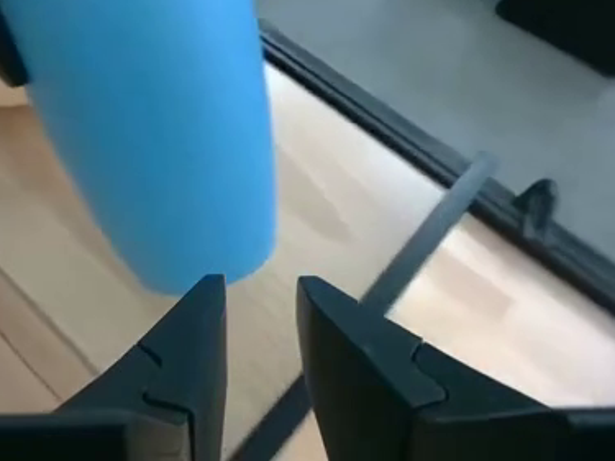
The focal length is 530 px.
Question: Is the spot at [28, 166] nearer to the point the photo was taken from than the spot at [479, 159]?
Answer: Yes

Question: Estimate depth: the spot at [307, 186].
Answer: About 27.8 centimeters from the camera.

Question: Please report the distance between the lens and the spot at [243, 355].
Answer: I'd say 21.8 centimeters.

Question: how far the spot at [28, 166] from the spot at [397, 243]
Answer: Around 18.2 centimeters, point to point.

Question: What's nearer the camera in this picture, the spot at [397, 243] or the spot at [218, 373]?
Answer: The spot at [218, 373] is in front.

Question: How far does the spot at [112, 317] lie from the point of view of this shot?
Answer: Its depth is about 20.8 centimeters.

